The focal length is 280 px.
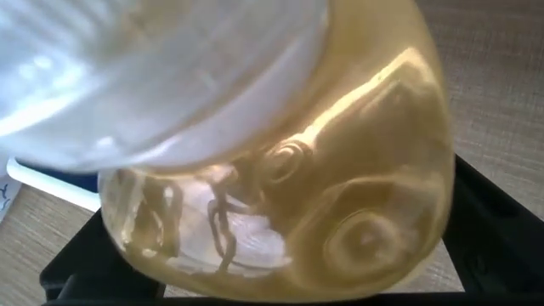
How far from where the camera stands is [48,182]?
159 millimetres

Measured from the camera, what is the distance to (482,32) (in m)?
0.173

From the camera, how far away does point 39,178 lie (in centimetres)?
16.2

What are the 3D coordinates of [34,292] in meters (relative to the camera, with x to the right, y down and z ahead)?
(-0.175, 0.104, 0.202)

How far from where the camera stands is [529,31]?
16.6cm

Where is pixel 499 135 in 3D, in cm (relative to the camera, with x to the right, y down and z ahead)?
(12.8, -0.9, 15.3)

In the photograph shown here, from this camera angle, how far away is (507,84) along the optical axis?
0.160 meters

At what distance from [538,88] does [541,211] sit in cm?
6.9

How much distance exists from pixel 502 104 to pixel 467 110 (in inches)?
0.70

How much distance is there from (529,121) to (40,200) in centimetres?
34.5

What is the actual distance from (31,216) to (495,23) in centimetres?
36.6

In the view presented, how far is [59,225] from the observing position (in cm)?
21.3

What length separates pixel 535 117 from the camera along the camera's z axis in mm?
151

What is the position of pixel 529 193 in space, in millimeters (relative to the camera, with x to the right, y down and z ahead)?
(133, 22, 142)

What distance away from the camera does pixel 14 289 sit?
0.679 feet

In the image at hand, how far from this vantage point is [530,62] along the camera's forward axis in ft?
0.526

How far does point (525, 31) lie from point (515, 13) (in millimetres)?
14

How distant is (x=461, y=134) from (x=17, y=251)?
0.328 m
